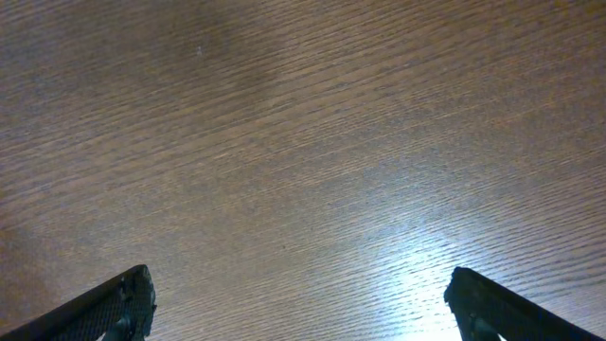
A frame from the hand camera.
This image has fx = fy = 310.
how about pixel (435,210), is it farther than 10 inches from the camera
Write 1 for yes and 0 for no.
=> 0
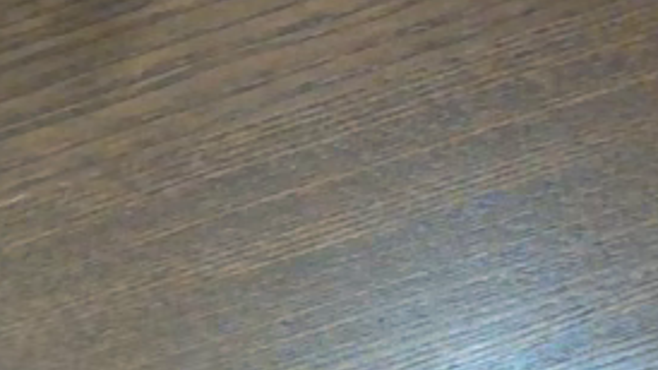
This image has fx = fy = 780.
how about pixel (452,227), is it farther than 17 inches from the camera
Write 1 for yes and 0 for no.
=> 0
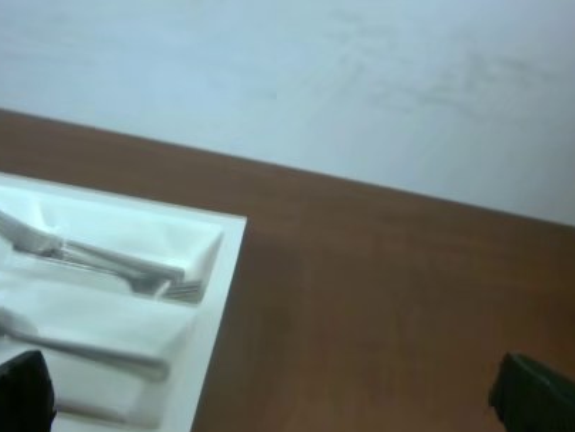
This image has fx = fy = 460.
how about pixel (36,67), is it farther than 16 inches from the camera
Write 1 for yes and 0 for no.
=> 1
